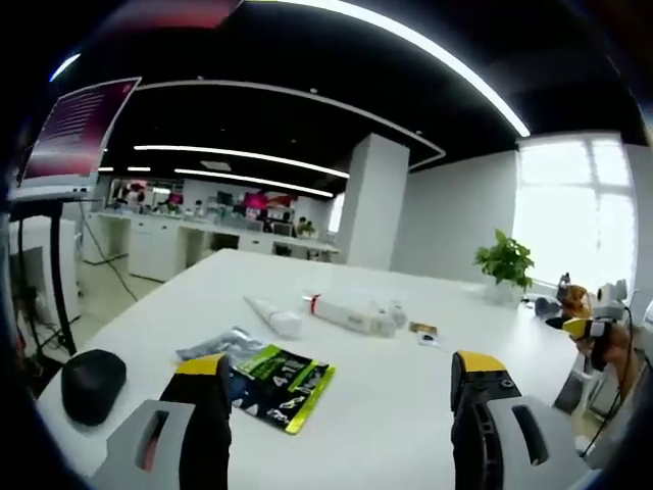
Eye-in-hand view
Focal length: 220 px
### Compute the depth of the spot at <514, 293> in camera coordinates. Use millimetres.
805 millimetres.

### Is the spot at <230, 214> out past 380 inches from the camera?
No.

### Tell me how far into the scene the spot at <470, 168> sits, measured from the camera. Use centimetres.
263.4 centimetres.

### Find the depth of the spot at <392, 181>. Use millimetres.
3110 millimetres.

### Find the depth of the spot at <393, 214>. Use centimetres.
320.3 centimetres.

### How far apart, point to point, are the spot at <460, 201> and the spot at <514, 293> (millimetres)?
2467 millimetres.

